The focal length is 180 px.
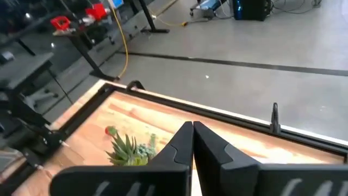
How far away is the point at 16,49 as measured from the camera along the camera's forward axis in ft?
9.581

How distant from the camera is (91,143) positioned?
2.184 feet

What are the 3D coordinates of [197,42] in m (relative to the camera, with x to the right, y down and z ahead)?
(0.315, -0.912, 2.884)

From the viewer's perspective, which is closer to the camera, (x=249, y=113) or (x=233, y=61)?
(x=249, y=113)

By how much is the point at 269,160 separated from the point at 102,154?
0.521 meters

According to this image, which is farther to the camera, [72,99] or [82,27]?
[72,99]

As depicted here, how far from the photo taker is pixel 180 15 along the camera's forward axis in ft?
13.037

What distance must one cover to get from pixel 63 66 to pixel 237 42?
3.213 m

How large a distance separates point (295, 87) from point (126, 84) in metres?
2.123

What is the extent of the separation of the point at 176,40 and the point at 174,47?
9.13 inches

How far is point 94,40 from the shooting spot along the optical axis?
3720mm

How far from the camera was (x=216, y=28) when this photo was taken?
9.973ft

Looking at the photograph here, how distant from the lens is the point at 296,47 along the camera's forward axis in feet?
6.828

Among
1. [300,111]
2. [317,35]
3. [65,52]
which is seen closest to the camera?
[300,111]

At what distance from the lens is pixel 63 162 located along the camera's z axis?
2.105ft

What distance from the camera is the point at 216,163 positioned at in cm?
6.1

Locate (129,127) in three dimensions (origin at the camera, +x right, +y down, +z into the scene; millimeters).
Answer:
(-183, 109, 664)

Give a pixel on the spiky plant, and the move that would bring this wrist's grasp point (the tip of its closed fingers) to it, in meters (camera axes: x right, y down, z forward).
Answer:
(127, 148), offset (-0.144, 0.115, 0.363)
